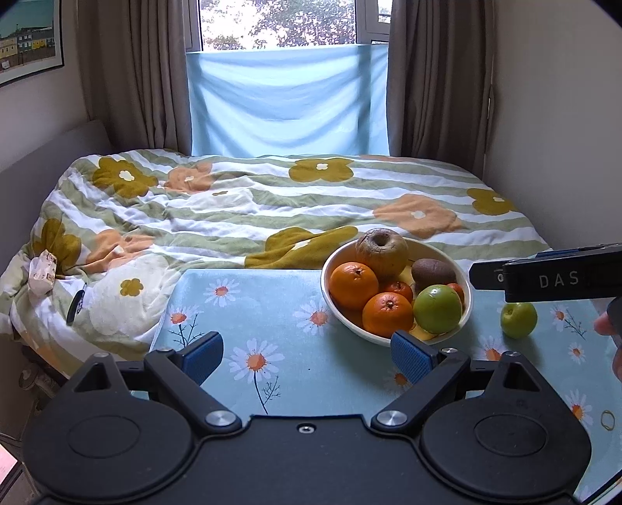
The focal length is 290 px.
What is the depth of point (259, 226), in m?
0.875
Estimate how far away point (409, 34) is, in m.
0.979
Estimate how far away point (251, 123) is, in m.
1.450
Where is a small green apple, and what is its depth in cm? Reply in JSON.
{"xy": [519, 318], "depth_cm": 28.5}
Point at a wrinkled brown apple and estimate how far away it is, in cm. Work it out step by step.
Pixel: (381, 249)
Edge pixels: (362, 235), (403, 268)
Size in the image = √((403 − 362)² + (268 − 235)²) = 53 px
Real size ≈ 6.9 cm
Distance = focal length × real size ÷ size in the image = 290 × 6.9 ÷ 53 = 37.8 cm
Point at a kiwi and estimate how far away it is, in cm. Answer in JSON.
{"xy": [428, 270], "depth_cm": 36.0}
